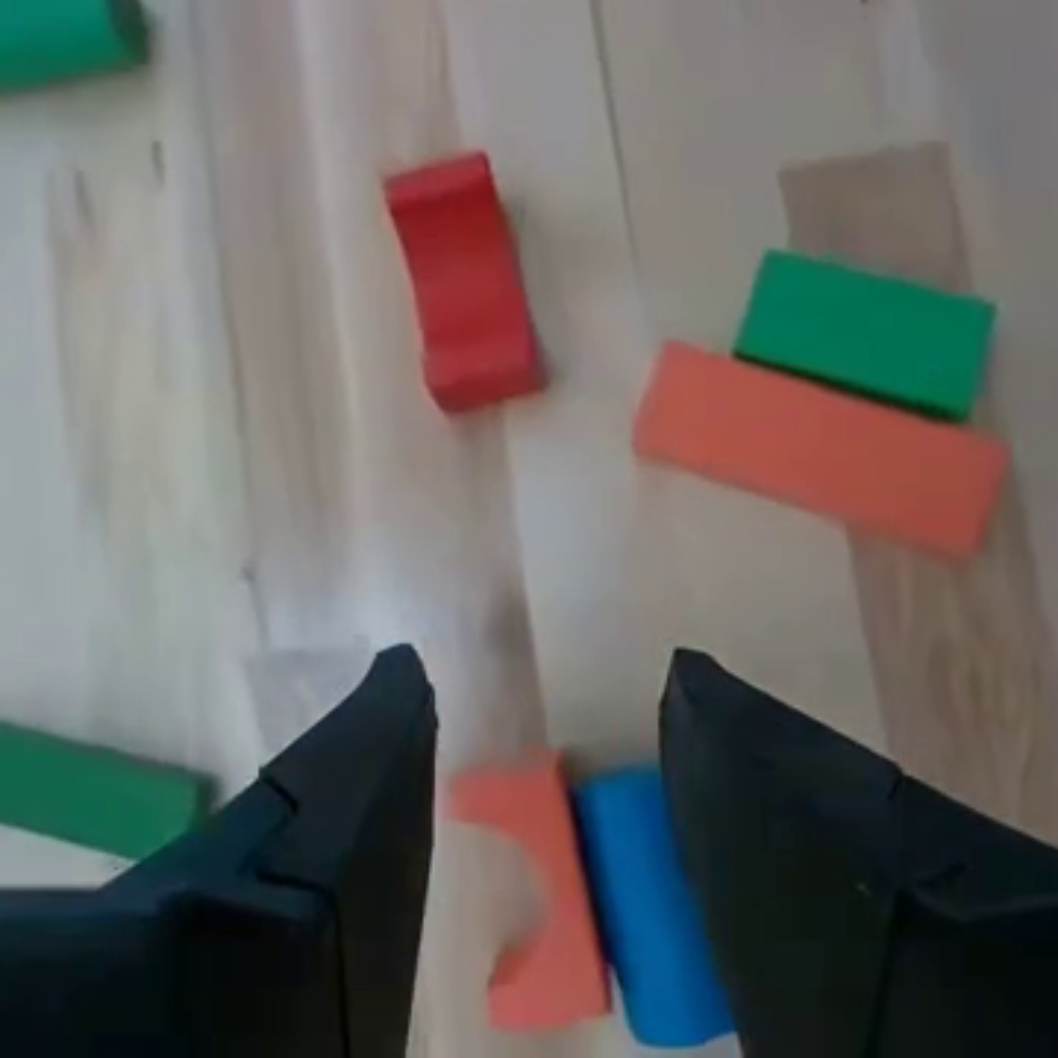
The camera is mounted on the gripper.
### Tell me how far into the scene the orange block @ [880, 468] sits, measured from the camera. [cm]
24.0 centimeters

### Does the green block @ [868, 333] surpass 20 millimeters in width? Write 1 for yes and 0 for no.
1

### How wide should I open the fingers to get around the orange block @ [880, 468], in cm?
3.0 centimeters

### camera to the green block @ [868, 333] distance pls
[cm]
24.5 centimeters

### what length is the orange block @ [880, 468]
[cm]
9.0 centimeters

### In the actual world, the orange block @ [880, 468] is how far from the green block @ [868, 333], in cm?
3.6 centimeters

